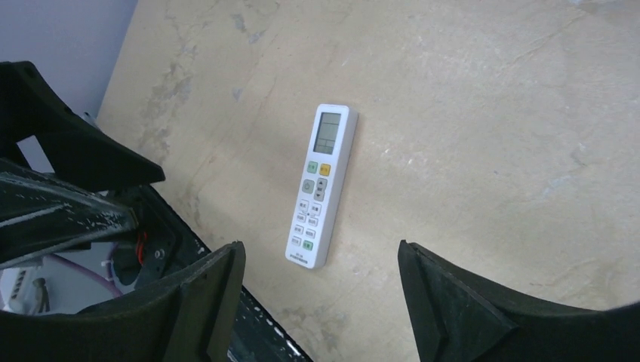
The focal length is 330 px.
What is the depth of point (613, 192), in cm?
20.0
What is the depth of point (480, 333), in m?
0.073
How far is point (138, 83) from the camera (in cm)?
52.7
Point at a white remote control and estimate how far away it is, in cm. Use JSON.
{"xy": [336, 118], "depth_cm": 29.2}
